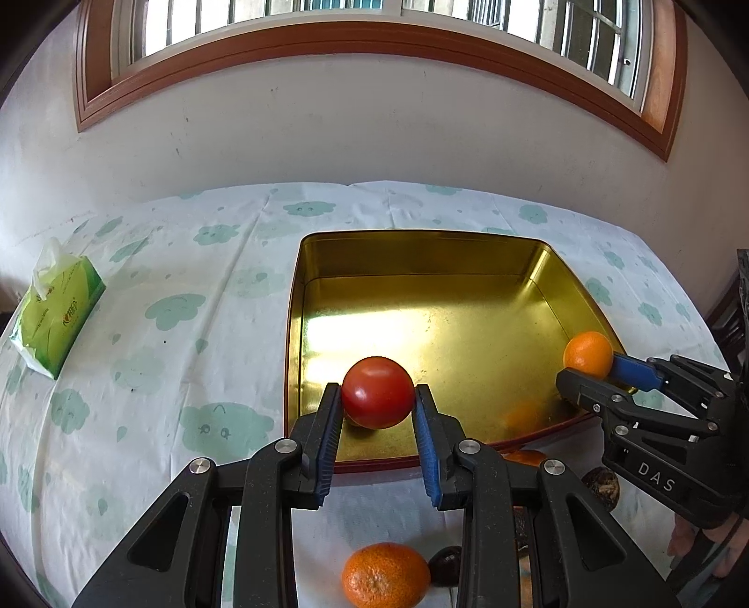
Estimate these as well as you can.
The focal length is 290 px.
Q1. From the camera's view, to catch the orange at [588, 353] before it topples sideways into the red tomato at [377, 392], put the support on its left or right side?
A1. Left.

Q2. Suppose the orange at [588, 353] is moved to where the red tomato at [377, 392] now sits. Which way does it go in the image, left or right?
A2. Left.

